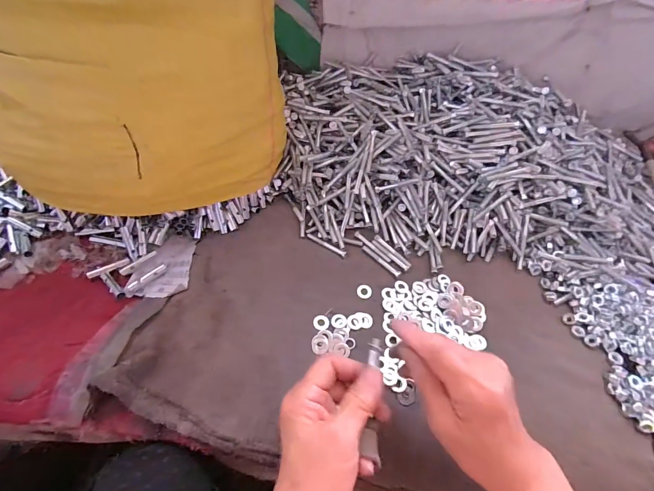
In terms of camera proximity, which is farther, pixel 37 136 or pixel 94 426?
pixel 37 136

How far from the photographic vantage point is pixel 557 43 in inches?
19.18

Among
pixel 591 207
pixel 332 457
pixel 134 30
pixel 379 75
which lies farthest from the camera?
pixel 379 75

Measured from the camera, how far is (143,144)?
356 mm

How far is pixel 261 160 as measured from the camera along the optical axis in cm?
42.3

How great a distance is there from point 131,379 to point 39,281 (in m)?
0.18

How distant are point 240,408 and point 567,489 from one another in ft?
0.85

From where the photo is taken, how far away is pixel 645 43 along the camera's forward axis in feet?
1.54

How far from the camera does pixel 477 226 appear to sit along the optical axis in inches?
16.75

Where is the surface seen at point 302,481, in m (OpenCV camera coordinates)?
(-0.015, 0.148, 0.213)

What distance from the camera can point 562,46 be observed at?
489mm

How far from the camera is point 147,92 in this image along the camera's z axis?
1.142 feet

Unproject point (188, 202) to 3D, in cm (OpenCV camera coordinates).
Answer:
(-16.7, -5.2, 40.8)

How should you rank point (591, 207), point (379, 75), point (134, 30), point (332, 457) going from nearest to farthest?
point (332, 457) → point (134, 30) → point (591, 207) → point (379, 75)

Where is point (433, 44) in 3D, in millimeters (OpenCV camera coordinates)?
(160, -301, 510)

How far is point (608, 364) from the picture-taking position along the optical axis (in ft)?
1.17

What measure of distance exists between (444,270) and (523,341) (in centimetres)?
11.2

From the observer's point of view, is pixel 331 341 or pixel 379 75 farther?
pixel 379 75

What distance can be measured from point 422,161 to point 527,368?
26.2cm

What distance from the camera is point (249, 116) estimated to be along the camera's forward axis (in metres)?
0.40

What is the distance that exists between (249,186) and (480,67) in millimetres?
378

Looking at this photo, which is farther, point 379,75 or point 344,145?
point 379,75

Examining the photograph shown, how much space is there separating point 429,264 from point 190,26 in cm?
37.7
